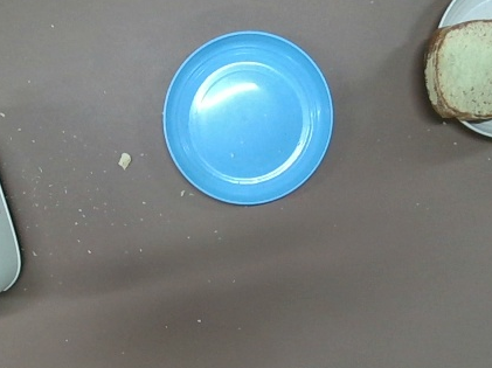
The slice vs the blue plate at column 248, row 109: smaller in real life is the slice.
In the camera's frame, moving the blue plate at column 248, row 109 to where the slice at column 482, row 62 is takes 26.0 centimetres right, 4.7 centimetres up and 3.2 centimetres back.
